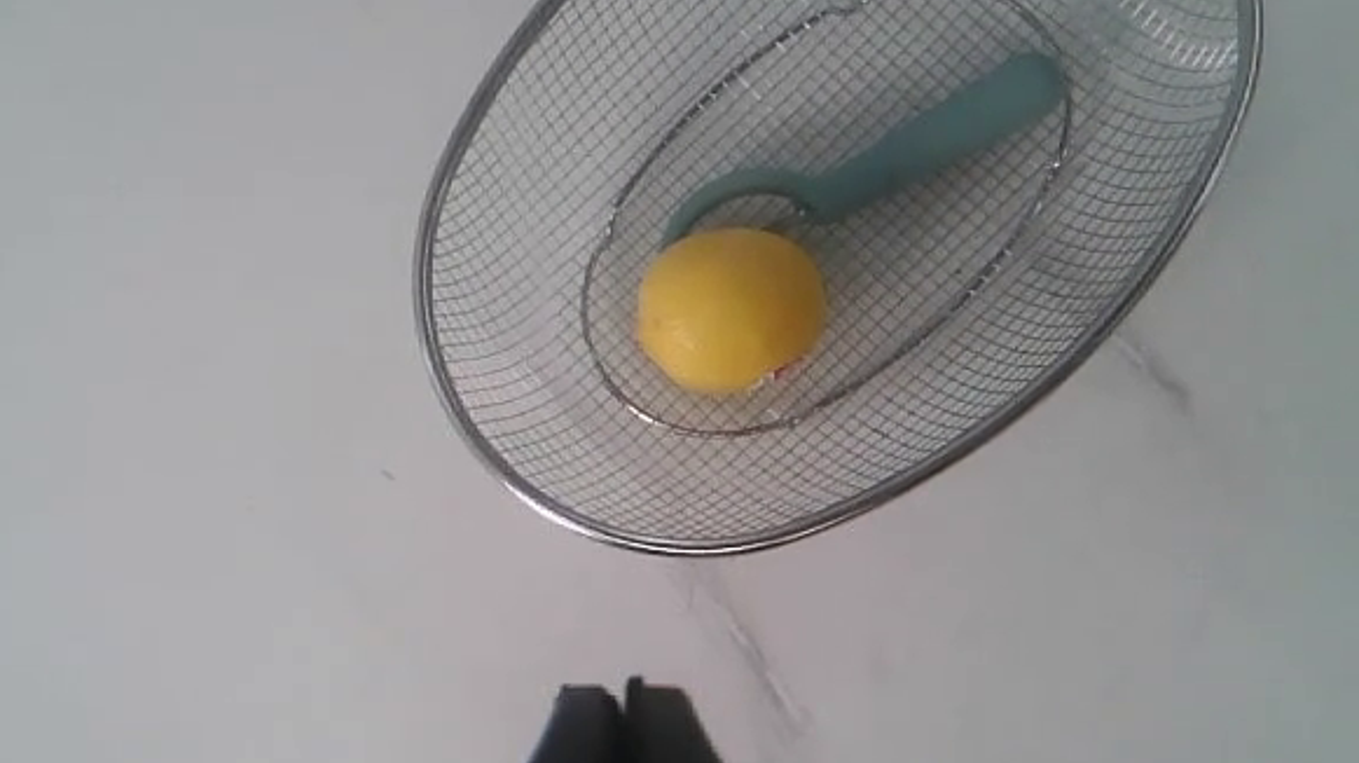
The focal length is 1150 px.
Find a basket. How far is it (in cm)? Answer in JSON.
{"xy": [476, 396], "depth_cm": 41.5}
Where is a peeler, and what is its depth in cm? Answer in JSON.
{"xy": [913, 153], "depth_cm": 41.8}
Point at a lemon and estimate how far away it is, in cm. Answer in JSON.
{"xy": [733, 307], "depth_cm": 38.8}
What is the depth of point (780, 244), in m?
0.396
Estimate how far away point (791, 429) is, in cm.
43.6
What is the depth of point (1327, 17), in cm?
42.7
